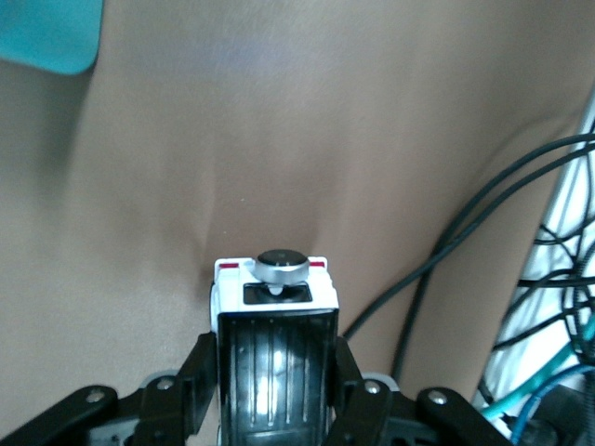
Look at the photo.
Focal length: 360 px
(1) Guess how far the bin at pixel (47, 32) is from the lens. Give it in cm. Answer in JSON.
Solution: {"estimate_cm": 13.9}
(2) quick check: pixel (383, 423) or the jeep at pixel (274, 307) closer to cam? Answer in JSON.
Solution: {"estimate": "pixel (383, 423)"}
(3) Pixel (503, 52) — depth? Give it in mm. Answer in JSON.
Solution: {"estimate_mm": 216}
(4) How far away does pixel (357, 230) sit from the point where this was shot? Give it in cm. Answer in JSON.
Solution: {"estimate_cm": 21.7}
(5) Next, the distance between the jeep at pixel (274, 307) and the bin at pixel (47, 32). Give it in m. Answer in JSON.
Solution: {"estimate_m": 0.137}
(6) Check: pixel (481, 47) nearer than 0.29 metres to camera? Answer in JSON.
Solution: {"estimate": true}
